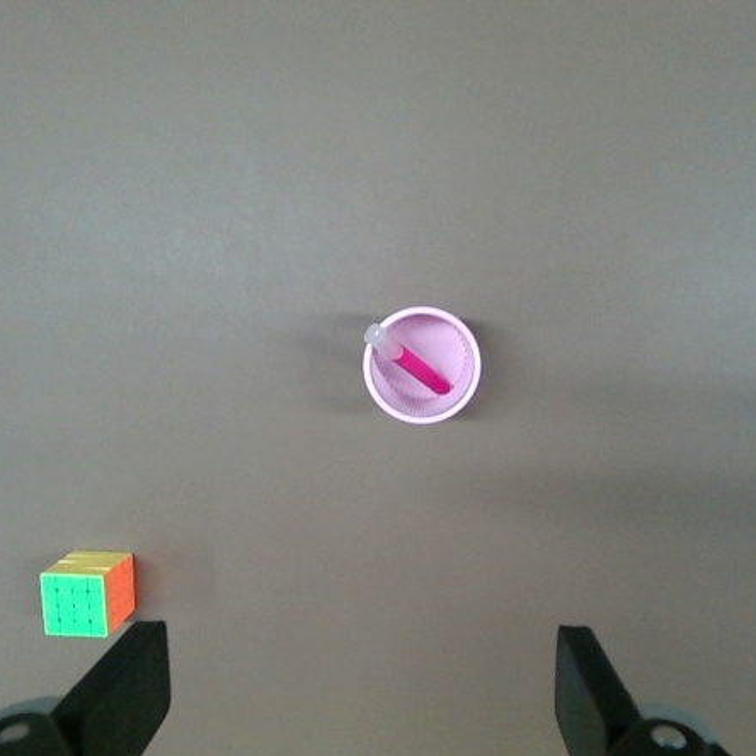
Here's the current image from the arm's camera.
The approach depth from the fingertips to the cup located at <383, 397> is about 36.8 centimetres.
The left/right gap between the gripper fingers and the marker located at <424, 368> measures 2.8 centimetres right.
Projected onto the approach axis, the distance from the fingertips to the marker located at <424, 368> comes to 39.4 centimetres.
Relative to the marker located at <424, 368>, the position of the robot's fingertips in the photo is lower.
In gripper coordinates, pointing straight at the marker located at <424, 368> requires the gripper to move up.
